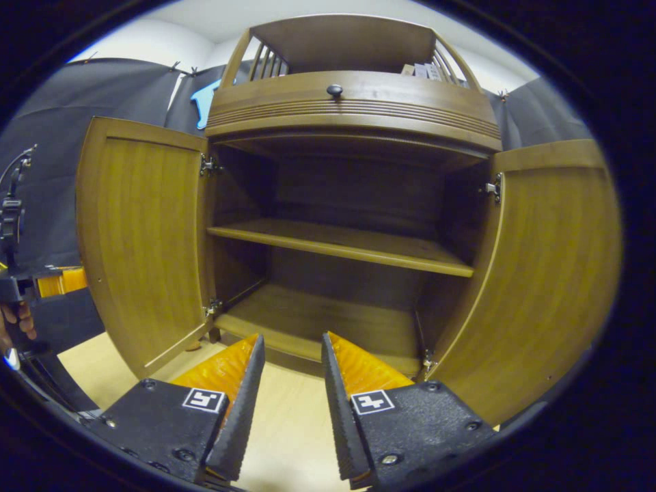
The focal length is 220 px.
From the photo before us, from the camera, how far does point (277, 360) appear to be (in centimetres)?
50.2

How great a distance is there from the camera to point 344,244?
392 mm

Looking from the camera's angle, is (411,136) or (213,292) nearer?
(411,136)

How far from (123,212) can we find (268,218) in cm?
47.1

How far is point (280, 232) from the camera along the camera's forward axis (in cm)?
44.7

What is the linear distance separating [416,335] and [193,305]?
596 mm

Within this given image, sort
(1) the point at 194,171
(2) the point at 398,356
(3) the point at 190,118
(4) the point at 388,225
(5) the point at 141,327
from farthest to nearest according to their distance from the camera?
(3) the point at 190,118
(4) the point at 388,225
(2) the point at 398,356
(1) the point at 194,171
(5) the point at 141,327

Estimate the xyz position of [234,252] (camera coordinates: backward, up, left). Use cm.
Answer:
(-55.7, -2.0, 25.6)

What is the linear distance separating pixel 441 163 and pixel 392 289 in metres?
0.465

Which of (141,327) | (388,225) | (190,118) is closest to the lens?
(141,327)

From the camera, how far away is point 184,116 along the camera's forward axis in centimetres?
77.7

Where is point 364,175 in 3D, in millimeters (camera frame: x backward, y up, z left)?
(-635, 244, -118)

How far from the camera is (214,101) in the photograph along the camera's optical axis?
33.6cm

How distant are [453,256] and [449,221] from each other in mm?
152

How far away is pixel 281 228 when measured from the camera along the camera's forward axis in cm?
49.9

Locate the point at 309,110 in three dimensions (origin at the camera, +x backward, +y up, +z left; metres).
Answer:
(-0.303, 0.260, 0.020)

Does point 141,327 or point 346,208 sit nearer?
point 141,327

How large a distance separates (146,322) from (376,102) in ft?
1.993

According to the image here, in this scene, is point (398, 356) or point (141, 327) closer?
point (141, 327)

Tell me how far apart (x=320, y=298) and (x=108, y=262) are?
0.635 m

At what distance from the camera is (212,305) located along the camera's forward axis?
48.4cm

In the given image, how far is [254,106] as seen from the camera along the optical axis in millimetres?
323

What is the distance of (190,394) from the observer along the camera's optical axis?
0.057 meters
